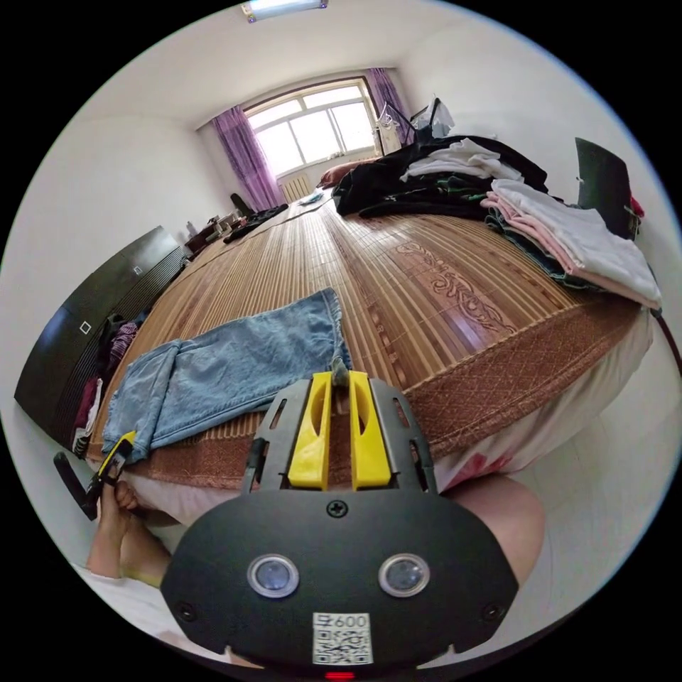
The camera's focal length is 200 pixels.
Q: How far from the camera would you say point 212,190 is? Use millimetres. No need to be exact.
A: Approx. 2073 mm.
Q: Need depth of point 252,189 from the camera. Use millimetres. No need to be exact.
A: Approx. 2503 mm.
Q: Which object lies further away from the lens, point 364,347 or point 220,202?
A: Point 220,202.
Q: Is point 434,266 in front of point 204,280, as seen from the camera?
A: Yes.
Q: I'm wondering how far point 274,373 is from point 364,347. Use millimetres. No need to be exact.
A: Approx. 114 mm.
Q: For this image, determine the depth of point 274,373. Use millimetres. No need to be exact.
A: Approx. 239 mm.
